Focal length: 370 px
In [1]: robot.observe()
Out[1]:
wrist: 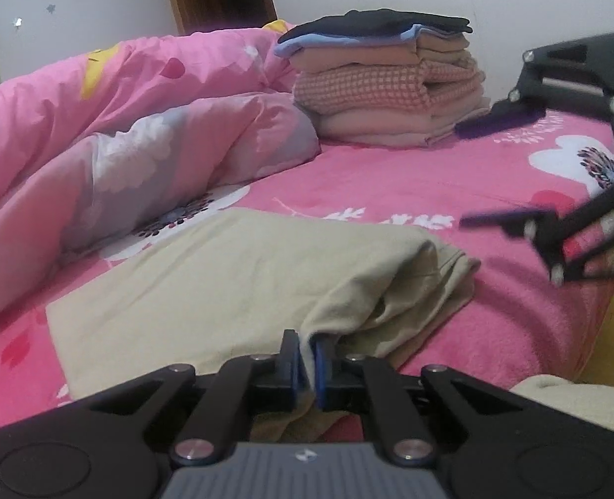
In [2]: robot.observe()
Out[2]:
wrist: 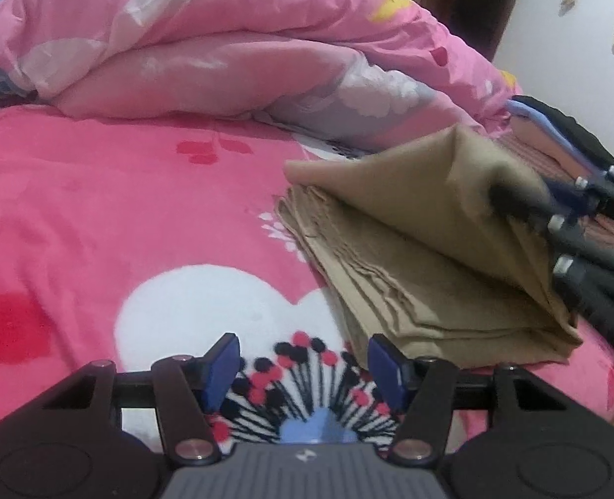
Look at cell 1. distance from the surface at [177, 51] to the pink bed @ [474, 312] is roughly 596 mm
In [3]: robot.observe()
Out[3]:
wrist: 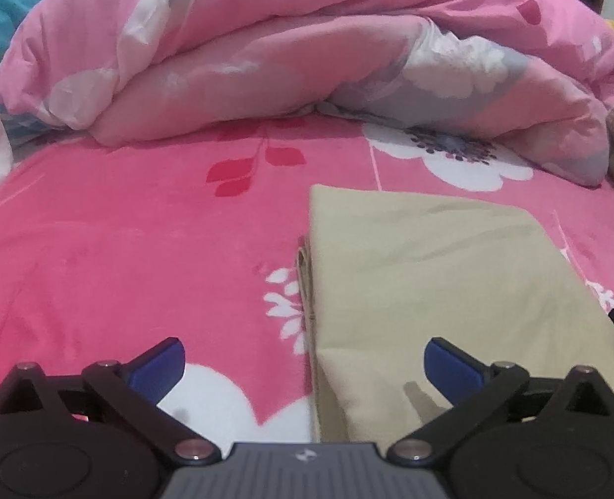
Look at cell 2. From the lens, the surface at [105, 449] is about 54 mm away.
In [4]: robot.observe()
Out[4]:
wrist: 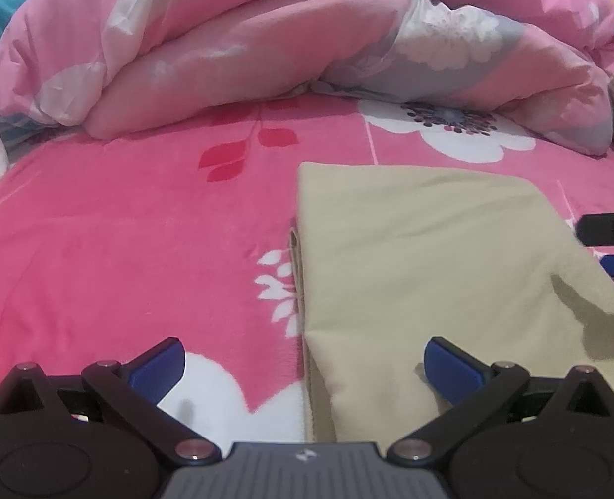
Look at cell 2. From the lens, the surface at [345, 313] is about 226 mm away.
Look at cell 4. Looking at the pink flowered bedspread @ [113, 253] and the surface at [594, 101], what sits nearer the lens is the pink flowered bedspread @ [113, 253].
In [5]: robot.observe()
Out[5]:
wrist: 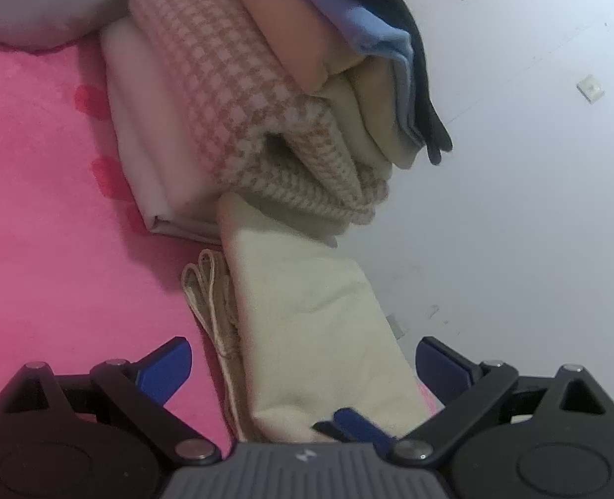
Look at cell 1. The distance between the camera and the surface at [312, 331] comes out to 141 mm.
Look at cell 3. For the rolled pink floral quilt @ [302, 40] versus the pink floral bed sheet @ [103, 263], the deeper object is the rolled pink floral quilt.
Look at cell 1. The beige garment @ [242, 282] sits 235 mm from the camera.
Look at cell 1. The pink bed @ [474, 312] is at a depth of 208 mm.
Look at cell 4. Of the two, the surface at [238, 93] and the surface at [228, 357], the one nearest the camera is the surface at [228, 357].
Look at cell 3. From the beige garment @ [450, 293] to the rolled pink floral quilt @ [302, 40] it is 308 mm.
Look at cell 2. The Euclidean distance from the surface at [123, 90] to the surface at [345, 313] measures 381 mm.
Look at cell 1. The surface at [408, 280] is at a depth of 180 mm.
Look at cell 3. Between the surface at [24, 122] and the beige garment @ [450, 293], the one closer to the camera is the beige garment @ [450, 293].
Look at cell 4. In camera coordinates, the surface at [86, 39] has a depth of 306 mm.
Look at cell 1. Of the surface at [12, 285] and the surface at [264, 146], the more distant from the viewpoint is the surface at [264, 146].
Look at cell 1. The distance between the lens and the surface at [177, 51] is 538 mm.
